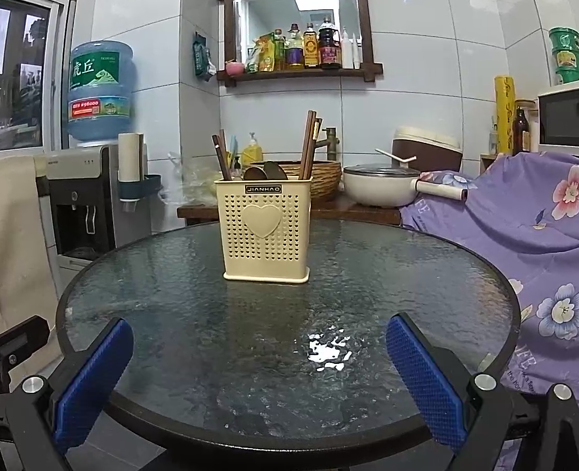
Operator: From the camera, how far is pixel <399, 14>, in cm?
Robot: approx. 117.7 centimeters
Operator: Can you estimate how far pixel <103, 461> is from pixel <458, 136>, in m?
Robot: approx. 1.899 meters
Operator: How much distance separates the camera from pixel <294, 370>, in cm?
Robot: approx. 28.4 centimeters
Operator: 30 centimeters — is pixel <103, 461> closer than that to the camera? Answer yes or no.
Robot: no
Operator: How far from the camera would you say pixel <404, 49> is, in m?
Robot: approx. 1.229 meters
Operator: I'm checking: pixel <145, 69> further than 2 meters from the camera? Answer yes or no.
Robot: no
